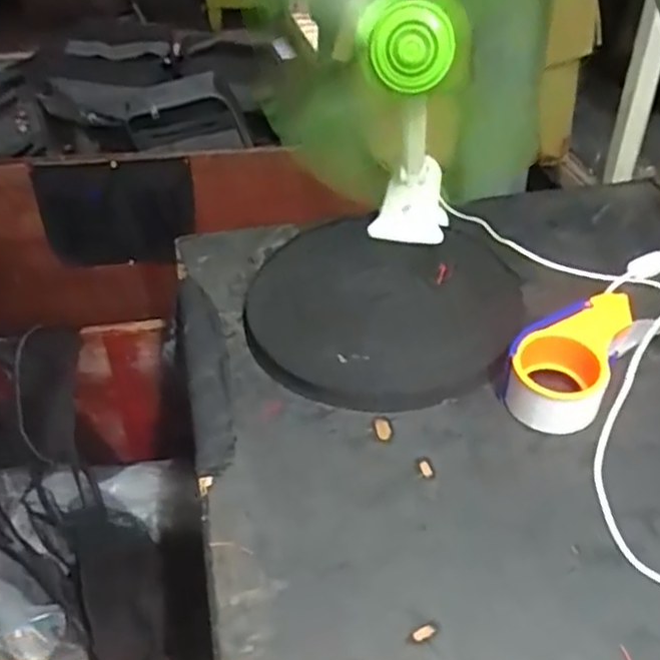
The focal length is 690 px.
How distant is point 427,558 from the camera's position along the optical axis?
1.591 ft

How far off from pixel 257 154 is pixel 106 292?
46.5cm

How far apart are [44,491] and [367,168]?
34.95 inches

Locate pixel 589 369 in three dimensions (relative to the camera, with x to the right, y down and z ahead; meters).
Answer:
(0.228, 0.034, 0.597)

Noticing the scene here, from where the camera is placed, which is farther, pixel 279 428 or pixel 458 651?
pixel 279 428

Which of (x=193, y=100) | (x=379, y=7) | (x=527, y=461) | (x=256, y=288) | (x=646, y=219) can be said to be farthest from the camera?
(x=193, y=100)

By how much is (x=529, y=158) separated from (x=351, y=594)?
1150 millimetres

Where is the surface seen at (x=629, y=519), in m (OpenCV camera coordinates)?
(0.231, 0.146, 0.515)

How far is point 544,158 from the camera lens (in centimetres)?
138.7

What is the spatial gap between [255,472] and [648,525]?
0.311 meters

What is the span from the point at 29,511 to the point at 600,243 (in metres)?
0.818

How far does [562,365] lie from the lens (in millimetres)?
598

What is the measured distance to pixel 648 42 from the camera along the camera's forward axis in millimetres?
1177

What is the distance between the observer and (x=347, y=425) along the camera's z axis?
0.602m

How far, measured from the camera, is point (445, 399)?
2.047ft

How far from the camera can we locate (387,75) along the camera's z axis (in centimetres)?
61.9

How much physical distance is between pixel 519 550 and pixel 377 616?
0.117 metres

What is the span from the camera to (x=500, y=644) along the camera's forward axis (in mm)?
440

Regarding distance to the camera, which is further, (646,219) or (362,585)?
(646,219)

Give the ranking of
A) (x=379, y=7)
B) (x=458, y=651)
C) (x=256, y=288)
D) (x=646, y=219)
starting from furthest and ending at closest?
(x=646, y=219) → (x=256, y=288) → (x=379, y=7) → (x=458, y=651)

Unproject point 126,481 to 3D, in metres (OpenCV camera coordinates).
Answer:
(-0.287, 0.214, 0.971)

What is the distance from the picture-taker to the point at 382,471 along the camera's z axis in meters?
0.561
